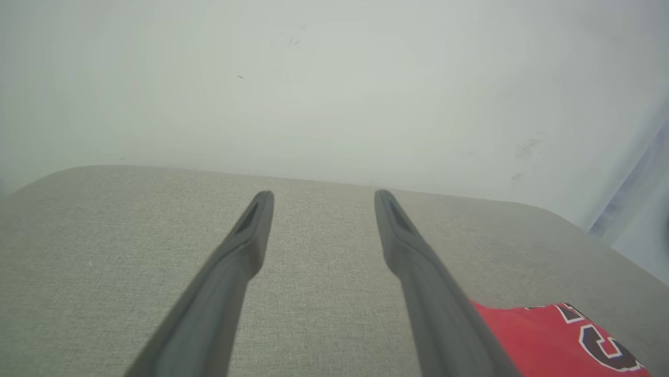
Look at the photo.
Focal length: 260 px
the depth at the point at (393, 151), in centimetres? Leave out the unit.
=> 69.4
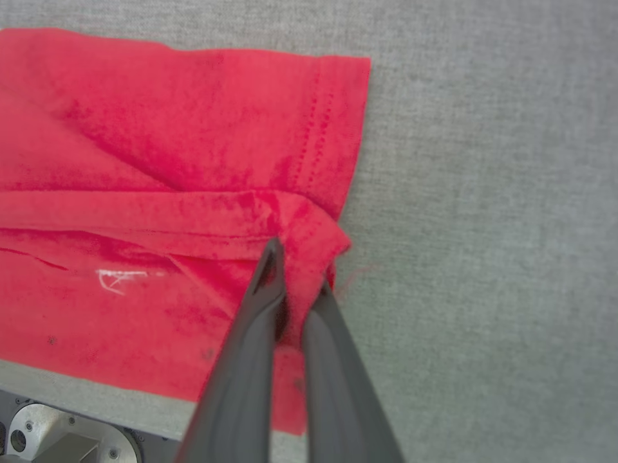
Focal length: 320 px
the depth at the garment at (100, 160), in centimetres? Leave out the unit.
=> 10.8
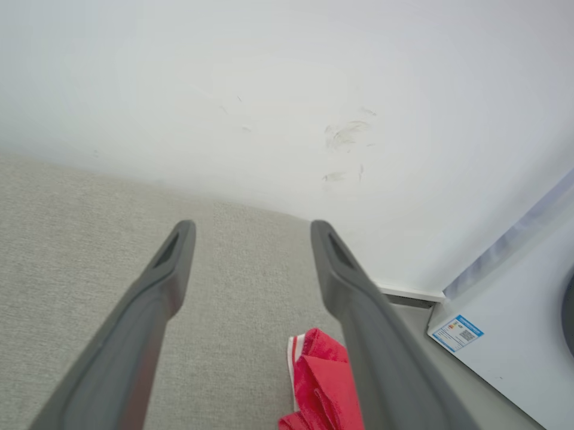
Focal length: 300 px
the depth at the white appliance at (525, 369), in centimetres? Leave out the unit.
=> 74.6
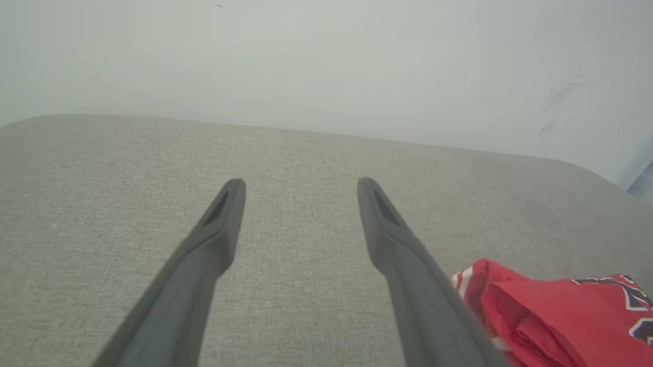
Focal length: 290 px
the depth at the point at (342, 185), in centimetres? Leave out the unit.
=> 34.0
